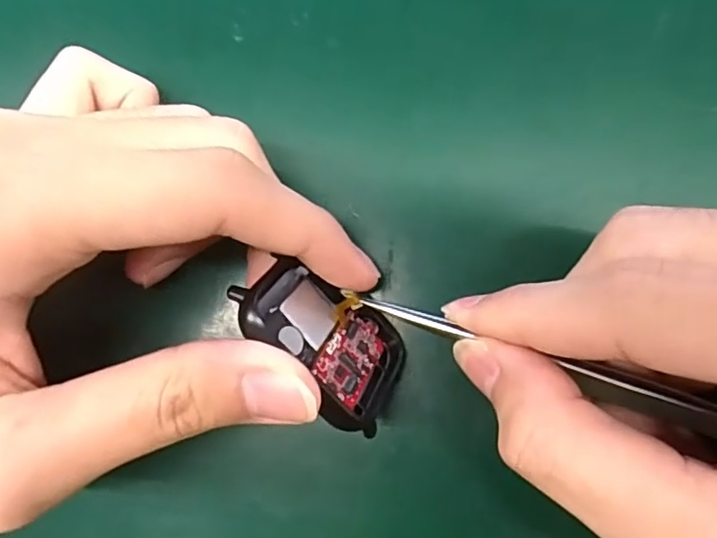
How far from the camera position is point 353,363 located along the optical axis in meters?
0.146

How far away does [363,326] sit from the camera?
156mm

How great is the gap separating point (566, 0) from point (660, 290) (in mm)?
108

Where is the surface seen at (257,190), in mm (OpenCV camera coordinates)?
(-22, -17, 126)

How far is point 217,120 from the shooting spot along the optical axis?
0.463ft

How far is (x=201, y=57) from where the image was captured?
0.578 feet

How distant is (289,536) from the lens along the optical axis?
0.162 m

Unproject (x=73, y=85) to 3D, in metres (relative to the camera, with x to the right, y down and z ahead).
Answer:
(-0.079, -0.051, 0.159)

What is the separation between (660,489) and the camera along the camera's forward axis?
10.3 cm

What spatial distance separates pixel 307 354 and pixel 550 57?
0.113 meters

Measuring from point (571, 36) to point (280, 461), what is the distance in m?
0.152

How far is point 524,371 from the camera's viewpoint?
123mm

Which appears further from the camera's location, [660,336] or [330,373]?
[330,373]

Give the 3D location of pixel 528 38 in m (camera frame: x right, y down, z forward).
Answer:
(0.051, -0.069, 0.168)

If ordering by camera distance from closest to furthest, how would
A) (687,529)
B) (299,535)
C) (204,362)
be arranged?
(687,529) < (204,362) < (299,535)

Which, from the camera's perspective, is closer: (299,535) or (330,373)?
(330,373)

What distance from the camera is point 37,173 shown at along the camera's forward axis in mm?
110

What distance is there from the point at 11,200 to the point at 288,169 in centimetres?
7.8

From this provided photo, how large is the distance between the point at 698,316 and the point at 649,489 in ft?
0.112

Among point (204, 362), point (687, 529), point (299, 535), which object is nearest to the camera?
point (687, 529)

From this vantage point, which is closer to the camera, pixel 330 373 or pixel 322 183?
pixel 330 373

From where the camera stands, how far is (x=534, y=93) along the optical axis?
0.167 m

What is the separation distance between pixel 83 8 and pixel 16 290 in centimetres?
11.7
